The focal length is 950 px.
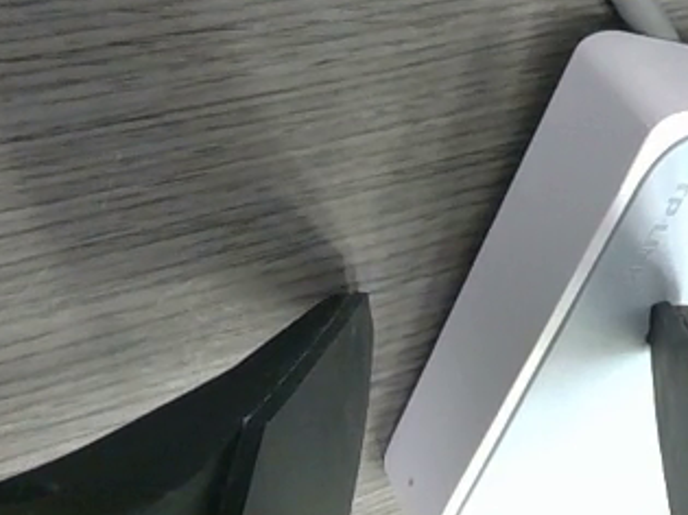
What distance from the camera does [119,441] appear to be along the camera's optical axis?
3.71 inches

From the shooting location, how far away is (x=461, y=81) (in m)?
0.135

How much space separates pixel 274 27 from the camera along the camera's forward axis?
0.392 feet

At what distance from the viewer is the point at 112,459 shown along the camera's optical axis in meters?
0.087

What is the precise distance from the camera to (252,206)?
0.447ft

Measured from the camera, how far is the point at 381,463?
0.615 ft

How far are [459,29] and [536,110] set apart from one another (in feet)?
0.071

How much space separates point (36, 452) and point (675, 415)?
0.094 m

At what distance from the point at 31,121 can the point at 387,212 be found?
52 millimetres

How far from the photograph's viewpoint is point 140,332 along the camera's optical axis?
144 mm

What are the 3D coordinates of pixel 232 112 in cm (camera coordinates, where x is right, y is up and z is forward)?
(-1.4, 1.9, 12.6)

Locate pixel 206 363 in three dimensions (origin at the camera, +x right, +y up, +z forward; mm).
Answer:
(-20, -16, 153)

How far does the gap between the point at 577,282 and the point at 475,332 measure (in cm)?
2.6

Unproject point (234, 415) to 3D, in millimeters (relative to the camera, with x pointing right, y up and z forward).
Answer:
(-10, -16, 98)

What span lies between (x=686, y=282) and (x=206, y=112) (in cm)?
7.5

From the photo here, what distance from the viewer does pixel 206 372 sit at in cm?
15.4

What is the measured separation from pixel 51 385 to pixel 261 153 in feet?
0.149

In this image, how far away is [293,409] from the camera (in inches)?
4.07
